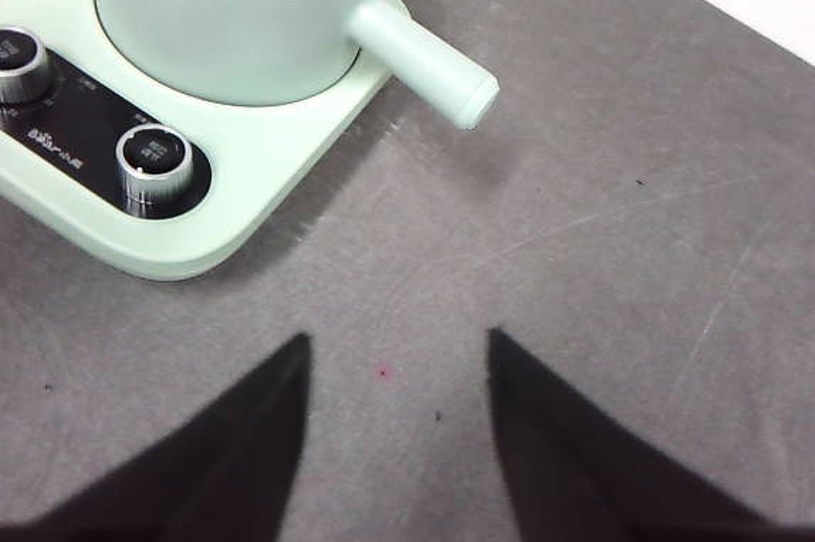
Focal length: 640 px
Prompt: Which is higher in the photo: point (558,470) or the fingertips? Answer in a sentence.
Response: The fingertips are higher in the photo.

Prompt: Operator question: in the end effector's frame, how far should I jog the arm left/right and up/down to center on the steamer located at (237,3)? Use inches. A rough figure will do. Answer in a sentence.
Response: You'd move 3 inches to the left and 2 inches up.

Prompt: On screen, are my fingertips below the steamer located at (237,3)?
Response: Yes.

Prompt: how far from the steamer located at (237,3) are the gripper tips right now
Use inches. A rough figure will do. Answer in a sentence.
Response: The gap is 8 inches.

